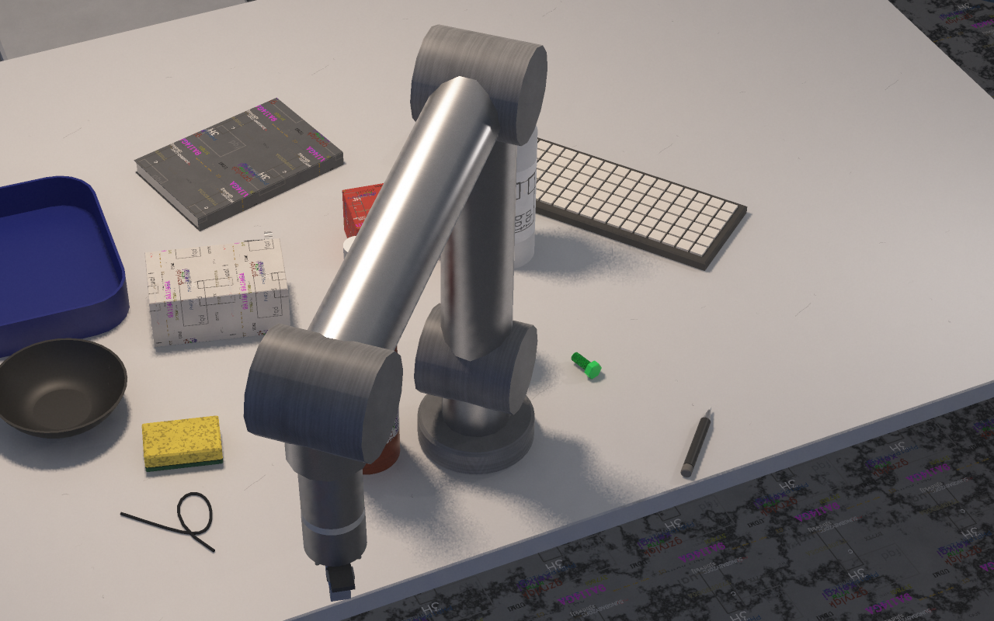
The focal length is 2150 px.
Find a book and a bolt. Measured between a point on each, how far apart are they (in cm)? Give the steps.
Book: pixel (238, 163), depth ≈ 277.7 cm
Bolt: pixel (587, 365), depth ≈ 250.3 cm
Difference across the image ≈ 50.6 cm
Depth difference = 277.7 − 250.3 = 27.4 cm
Straight-line distance = √(difference across the image² + depth difference²) = √(50.6² + 27.4²) = 57.5 cm
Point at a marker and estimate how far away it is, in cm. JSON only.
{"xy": [696, 445], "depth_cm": 241.4}
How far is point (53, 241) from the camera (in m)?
2.69
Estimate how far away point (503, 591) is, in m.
3.39
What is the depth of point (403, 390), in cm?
249.4
